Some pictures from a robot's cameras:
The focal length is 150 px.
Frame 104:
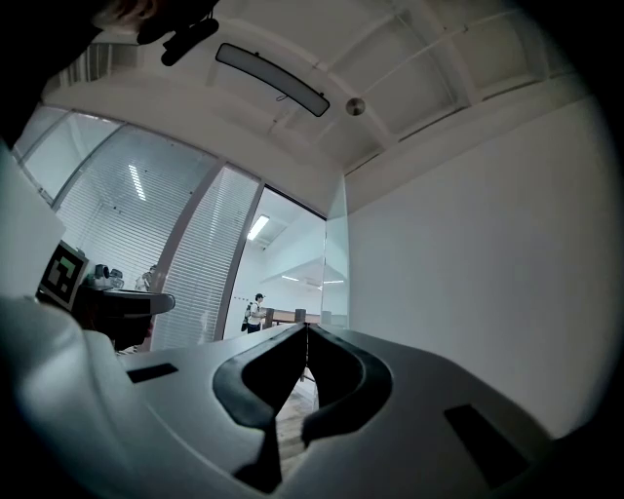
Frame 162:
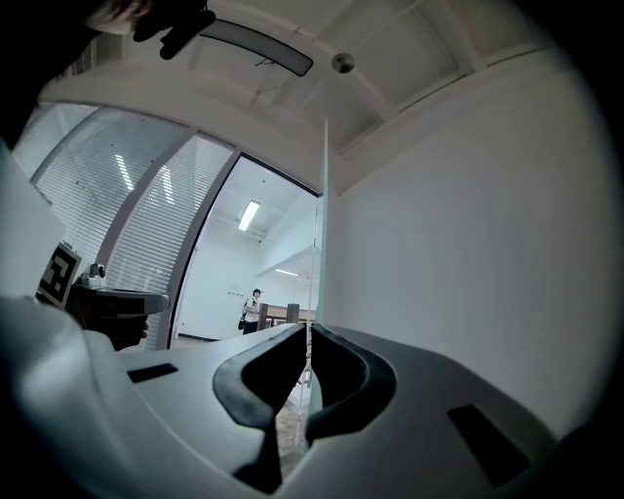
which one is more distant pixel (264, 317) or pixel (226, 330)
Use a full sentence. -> Seen from the camera, of pixel (264, 317) and pixel (226, 330) the further one is pixel (226, 330).
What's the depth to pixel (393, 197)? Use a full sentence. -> From where the picture was taken, pixel (393, 197) is about 1.1 metres away.
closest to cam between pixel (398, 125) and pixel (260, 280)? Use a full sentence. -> Of pixel (398, 125) and pixel (260, 280), the one in front from the camera's view is pixel (398, 125).
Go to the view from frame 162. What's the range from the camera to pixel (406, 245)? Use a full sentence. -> The camera depth at pixel (406, 245) is 0.9 metres.
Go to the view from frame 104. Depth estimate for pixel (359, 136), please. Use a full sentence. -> In camera coordinates, pixel (359, 136) has a depth of 2.0 metres.
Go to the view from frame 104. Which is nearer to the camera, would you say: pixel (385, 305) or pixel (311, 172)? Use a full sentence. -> In the depth comparison of pixel (385, 305) and pixel (311, 172), the closer one is pixel (385, 305).
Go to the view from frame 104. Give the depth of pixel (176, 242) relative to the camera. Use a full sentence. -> Relative to the camera, pixel (176, 242) sits at a depth of 0.8 metres.
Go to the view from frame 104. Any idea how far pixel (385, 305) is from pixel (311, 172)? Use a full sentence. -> The vector from pixel (385, 305) to pixel (311, 172) has a length of 1.9 metres.
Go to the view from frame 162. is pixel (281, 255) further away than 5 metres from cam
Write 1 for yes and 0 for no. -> 0
